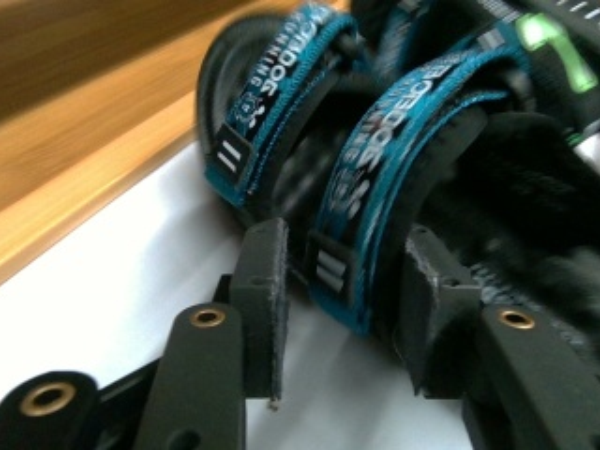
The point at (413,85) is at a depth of 4 inches.
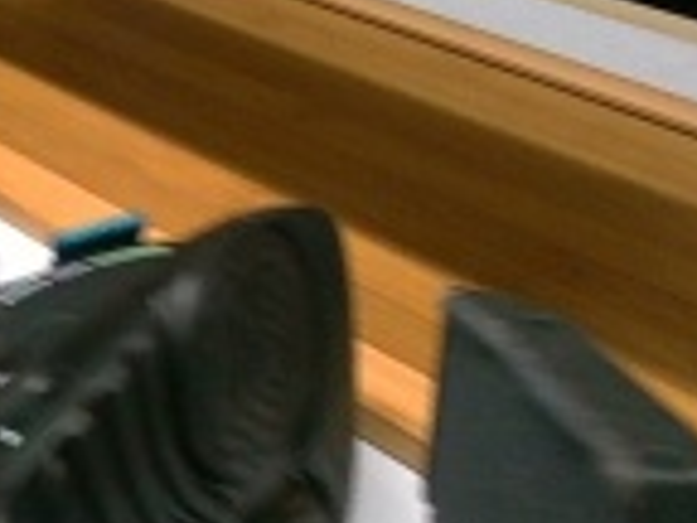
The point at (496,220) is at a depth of 13 inches.
